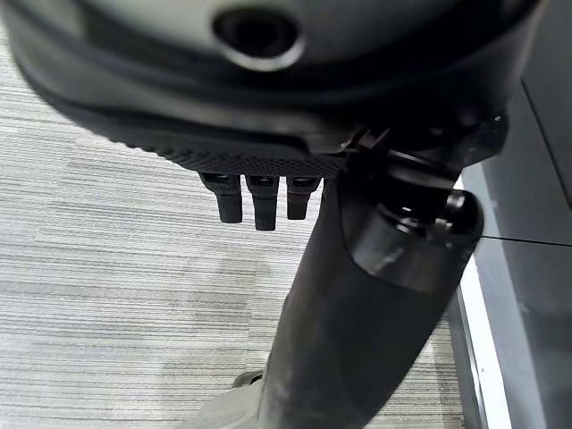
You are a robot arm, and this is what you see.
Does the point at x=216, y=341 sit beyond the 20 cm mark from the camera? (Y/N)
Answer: Y
